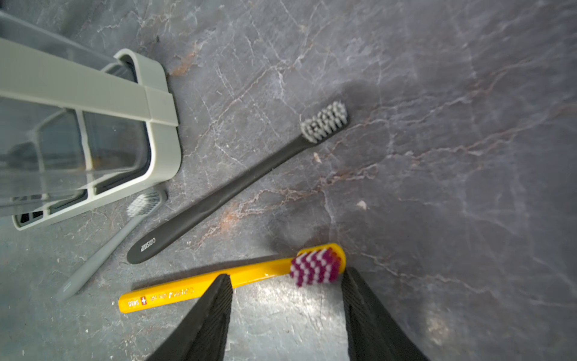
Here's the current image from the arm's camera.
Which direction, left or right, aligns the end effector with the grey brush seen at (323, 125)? right
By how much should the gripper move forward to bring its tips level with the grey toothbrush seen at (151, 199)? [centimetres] 5 centimetres
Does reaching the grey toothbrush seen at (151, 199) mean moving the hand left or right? left
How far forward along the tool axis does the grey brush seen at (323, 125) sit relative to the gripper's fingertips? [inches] 1 inch
